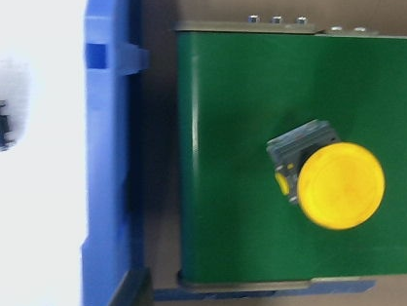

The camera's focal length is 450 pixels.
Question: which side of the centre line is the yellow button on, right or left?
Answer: right

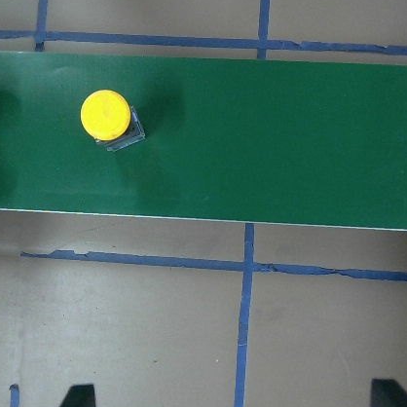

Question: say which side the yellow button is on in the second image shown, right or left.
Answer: left

